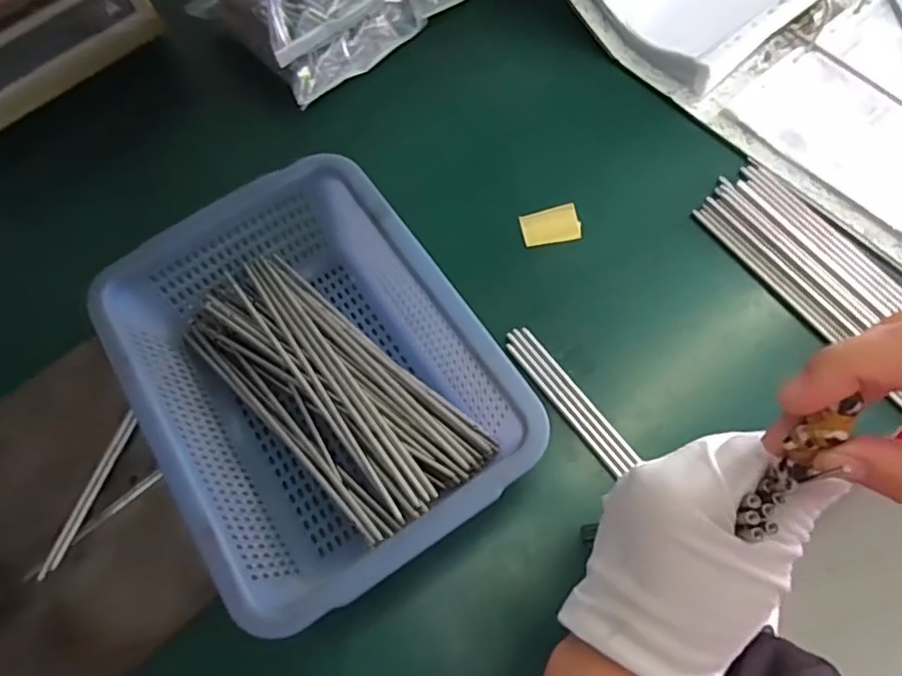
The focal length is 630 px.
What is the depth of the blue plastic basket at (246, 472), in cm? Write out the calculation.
Edge pixels: (187, 217), (416, 558)
Physical span ≈ 31.6 cm
Apparent span = √((416 − 187)² + (558 − 217)²) = 411 px
Distance from the camera = focal length × physical span / apparent span = 630 × 31.6 / 411 = 48.4 cm
